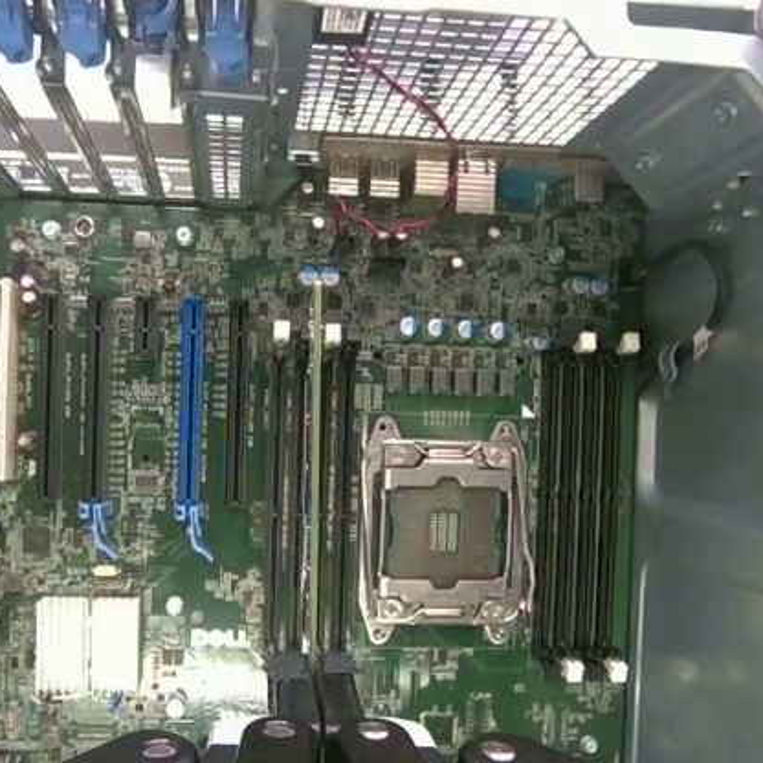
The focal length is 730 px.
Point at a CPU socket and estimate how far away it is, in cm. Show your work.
Location: (442, 503)
Edges: (446, 441), (446, 624)
Size in the image = 624 - 441 = 183 px
True size ≈ 8.3 cm
Distance from the camera = focal length × true size / size in the image = 730 × 8.3 / 183 = 33.1 cm
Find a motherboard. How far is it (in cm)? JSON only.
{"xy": [239, 435], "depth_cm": 32.4}
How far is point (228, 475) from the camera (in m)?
0.324
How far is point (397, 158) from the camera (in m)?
0.309
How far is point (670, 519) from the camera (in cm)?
31.7
